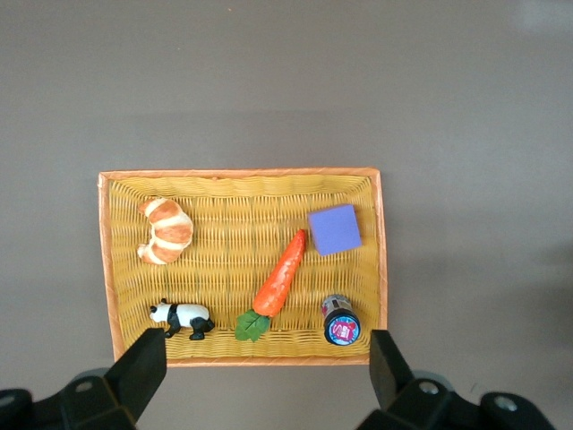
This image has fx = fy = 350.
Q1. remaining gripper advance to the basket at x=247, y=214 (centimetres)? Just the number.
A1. 38.6

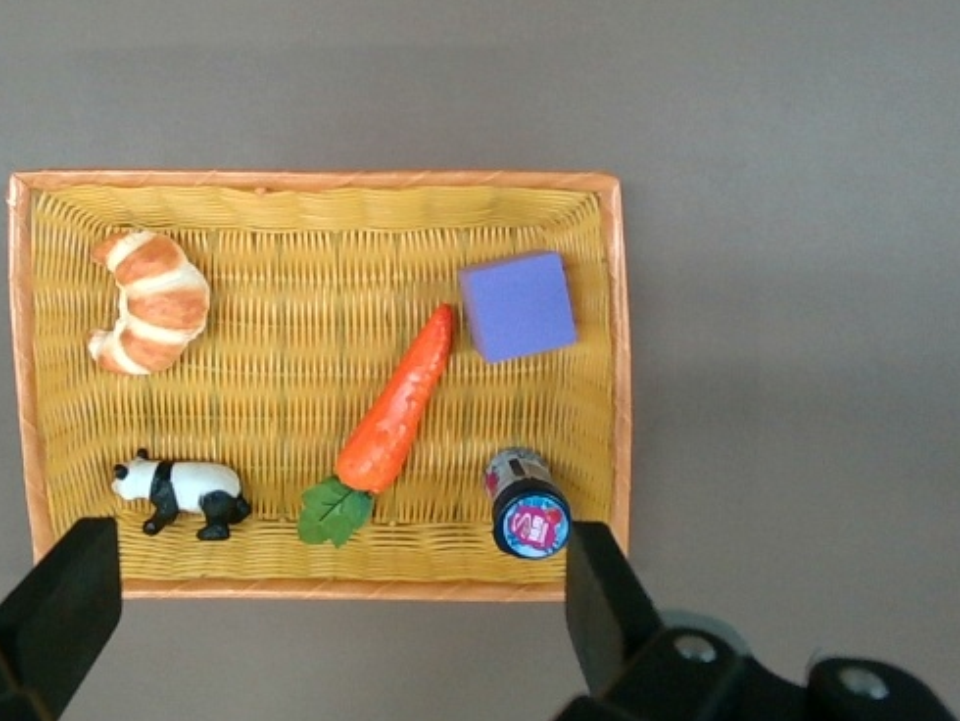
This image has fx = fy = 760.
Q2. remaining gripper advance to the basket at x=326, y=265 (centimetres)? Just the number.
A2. 39.0

